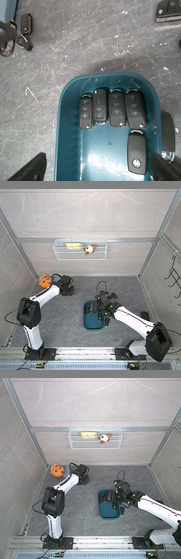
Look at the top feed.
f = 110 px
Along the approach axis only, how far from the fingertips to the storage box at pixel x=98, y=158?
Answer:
Along the tool axis, the storage box at pixel x=98, y=158 sits beyond the tool tip by 86 mm.
